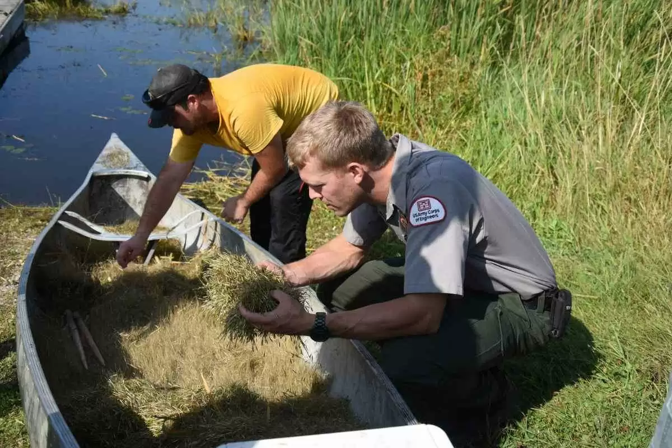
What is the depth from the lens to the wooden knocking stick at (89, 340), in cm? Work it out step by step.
Edges: (74, 312), (102, 365)
Real size across the view ≈ 38.1 cm
Size in the image = sqrt((102 - 74)^2 + (365 - 312)^2) = 60 px
Focal length ≈ 640 px
Depth = focal length * real size / size in the image = 640 * 38.1 / 60 = 406.4 cm
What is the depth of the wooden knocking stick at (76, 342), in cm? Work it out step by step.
Edges: (66, 310), (87, 368)
Real size across the view ≈ 39.5 cm
Size in the image = sqrt((87 - 66)^2 + (368 - 310)^2) = 62 px
Depth = focal length * real size / size in the image = 640 * 39.5 / 62 = 407.7 cm
